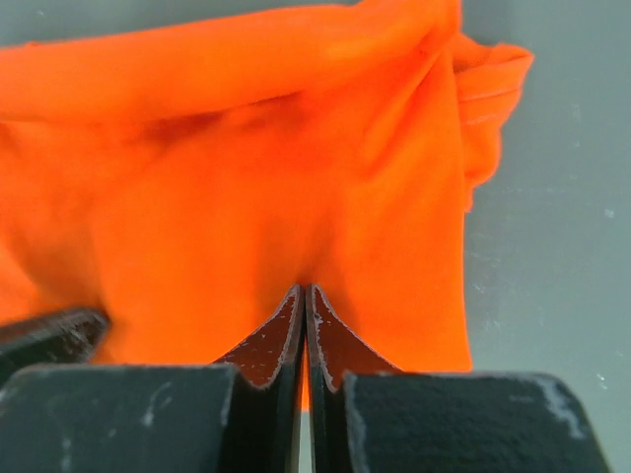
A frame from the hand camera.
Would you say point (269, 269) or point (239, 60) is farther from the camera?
point (269, 269)
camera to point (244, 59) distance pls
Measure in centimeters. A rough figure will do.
13
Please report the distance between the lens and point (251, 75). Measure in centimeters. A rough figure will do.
14
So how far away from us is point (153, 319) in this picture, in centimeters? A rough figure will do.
16
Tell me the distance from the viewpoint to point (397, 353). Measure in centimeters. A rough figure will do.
15
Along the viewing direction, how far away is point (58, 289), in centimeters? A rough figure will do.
17
